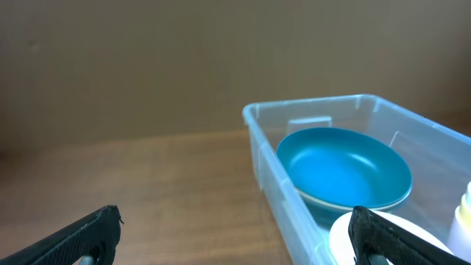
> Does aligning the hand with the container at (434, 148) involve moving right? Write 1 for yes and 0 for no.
1
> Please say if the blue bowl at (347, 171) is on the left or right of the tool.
Right, that's it.
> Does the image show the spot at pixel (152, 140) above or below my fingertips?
The spot at pixel (152, 140) appears above the fingertips in the image.
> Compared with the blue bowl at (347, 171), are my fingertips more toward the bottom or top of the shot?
The fingertips are nearer the bottom of the shot than the blue bowl at (347, 171).
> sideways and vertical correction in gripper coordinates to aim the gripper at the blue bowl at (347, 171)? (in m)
It's 0.20 metres right and 0.18 metres down in the gripper's frame.
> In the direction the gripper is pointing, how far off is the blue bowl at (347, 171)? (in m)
0.29 metres or so.
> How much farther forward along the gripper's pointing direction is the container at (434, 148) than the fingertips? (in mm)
The container at (434, 148) is 241 millimetres ahead.
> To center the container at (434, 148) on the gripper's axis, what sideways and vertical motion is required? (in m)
It's 0.30 metres right and 0.11 metres down.
